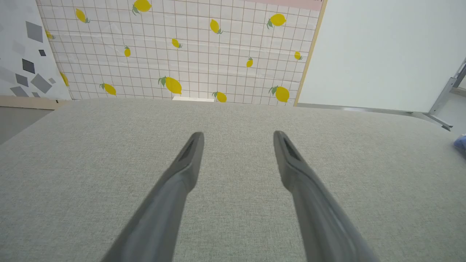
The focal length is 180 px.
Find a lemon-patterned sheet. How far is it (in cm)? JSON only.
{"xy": [219, 49], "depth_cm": 85.5}
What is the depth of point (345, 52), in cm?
103.4
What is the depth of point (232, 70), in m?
0.912
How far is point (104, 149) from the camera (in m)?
0.281
